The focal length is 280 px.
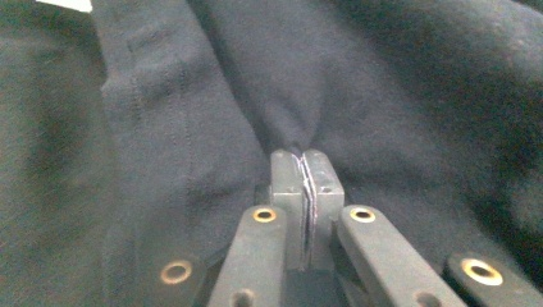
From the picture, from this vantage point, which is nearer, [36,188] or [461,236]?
[461,236]

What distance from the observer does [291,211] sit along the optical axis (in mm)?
79

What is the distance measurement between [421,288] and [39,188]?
21.1cm

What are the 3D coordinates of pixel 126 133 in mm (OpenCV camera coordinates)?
(-60, -8, 114)

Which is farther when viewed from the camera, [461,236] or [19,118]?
[19,118]

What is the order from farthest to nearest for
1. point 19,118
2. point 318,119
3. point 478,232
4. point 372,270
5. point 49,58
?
point 49,58
point 19,118
point 318,119
point 478,232
point 372,270

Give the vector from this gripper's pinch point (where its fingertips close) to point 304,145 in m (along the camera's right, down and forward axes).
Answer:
(0.008, -0.010, 0.027)

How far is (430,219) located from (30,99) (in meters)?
0.26

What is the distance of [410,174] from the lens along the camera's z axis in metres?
0.13

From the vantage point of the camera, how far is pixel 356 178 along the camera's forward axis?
0.14m

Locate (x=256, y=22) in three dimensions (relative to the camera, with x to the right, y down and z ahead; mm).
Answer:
(-8, -75, 159)

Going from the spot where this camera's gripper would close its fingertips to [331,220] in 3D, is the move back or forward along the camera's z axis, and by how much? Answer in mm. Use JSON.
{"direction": "back", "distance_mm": 33}

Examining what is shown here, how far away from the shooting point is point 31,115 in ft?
0.62

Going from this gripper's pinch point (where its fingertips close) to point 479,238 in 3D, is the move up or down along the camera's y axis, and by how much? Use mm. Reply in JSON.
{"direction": "down", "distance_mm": 29}

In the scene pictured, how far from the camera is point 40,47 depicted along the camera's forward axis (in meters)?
0.23

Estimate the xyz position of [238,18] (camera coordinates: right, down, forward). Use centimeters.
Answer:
(-1.8, -7.7, 15.8)

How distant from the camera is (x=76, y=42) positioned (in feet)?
0.80

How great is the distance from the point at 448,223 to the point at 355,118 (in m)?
0.06

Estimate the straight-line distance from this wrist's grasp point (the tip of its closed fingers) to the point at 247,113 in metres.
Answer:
0.05

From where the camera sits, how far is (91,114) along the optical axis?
21.5 centimetres

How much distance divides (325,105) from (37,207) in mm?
181

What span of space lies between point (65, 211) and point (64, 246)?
0.072 ft

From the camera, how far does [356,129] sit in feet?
0.46

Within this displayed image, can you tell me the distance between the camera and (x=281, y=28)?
15.9cm

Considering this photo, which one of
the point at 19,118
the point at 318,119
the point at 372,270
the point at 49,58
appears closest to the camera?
the point at 372,270
